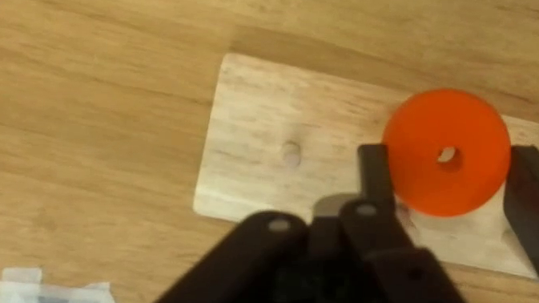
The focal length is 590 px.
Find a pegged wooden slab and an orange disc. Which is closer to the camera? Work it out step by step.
Pegged wooden slab: at (293, 115), depth ≈ 19.5 cm
Orange disc: at (446, 134), depth ≈ 16.2 cm
Comparison: 16.2 < 19.5
Closer: orange disc
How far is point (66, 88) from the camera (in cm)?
19.0
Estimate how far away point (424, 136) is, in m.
0.163
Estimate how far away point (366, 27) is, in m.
0.197
